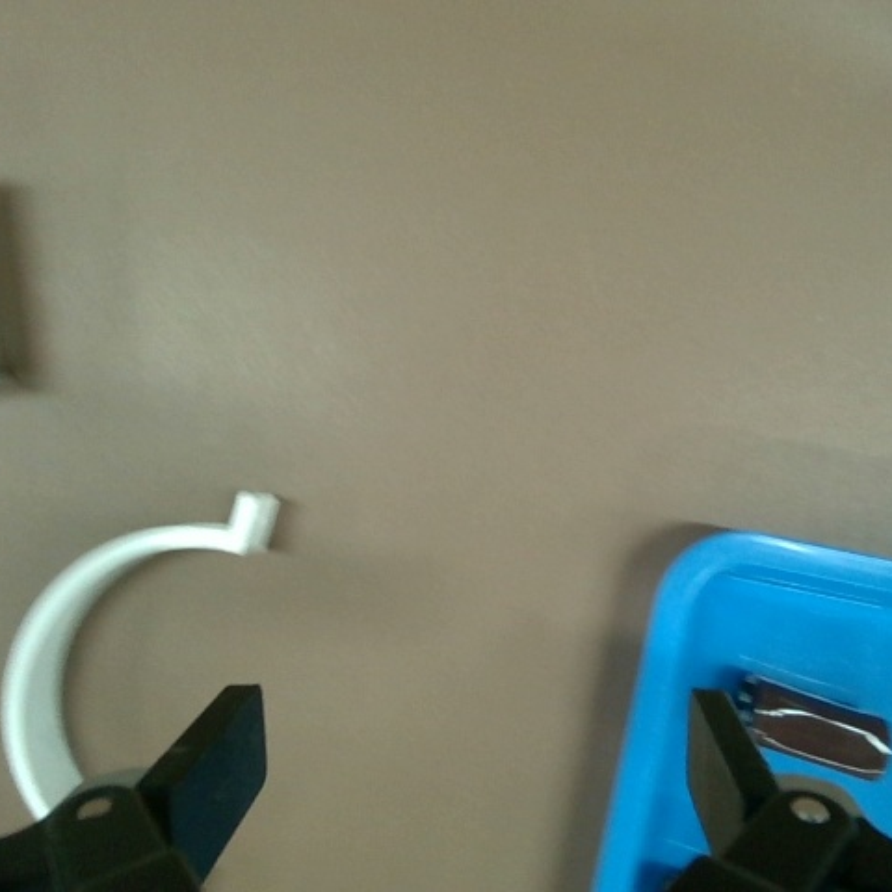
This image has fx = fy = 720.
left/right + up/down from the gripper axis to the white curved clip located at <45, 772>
20.2 centimeters to the left and 9.3 centimeters down
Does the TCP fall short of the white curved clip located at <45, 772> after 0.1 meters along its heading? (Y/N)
Y
